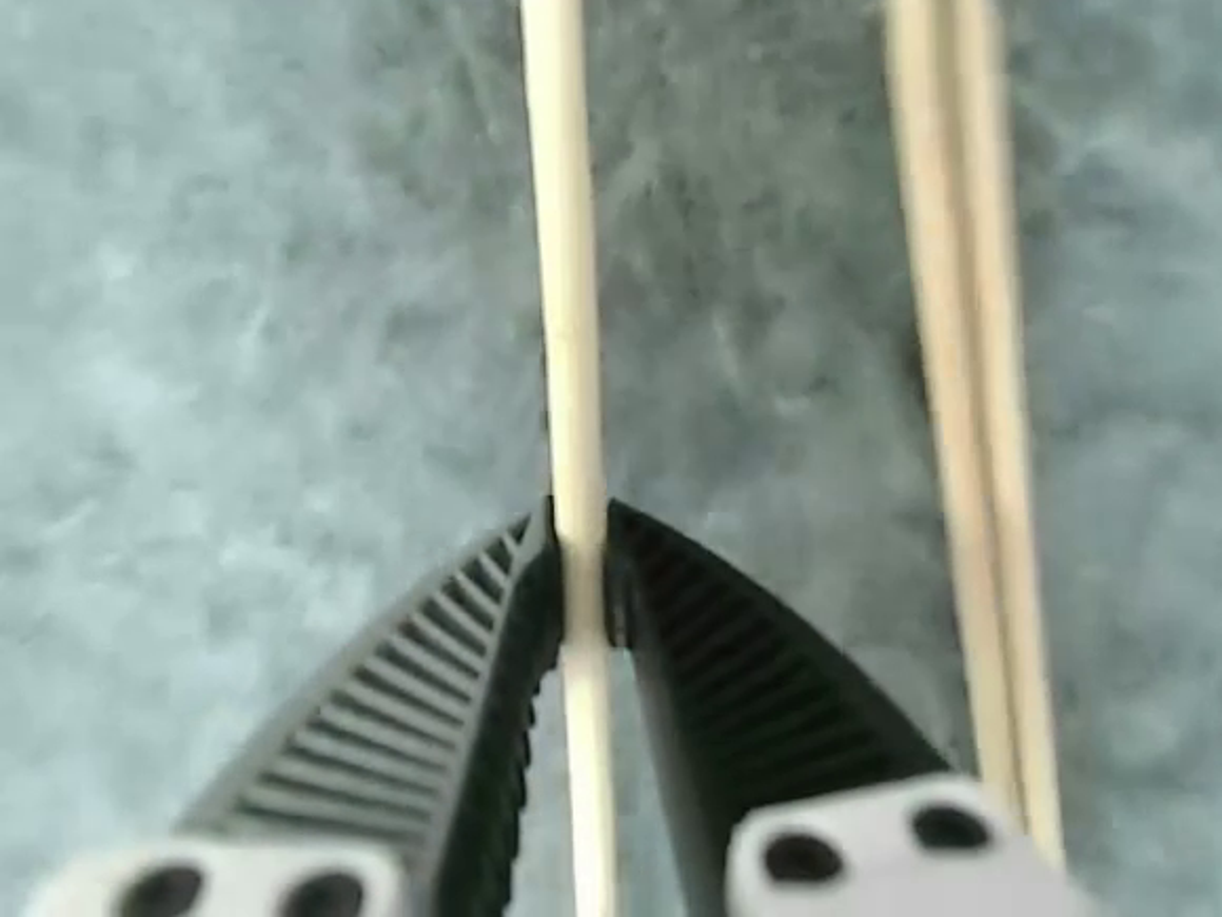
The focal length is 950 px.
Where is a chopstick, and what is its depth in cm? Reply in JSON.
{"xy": [942, 57], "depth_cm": 12.5}
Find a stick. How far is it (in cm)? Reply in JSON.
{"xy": [574, 431], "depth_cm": 12.2}
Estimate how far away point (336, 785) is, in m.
0.08
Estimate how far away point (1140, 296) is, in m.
0.14
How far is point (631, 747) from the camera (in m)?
0.16
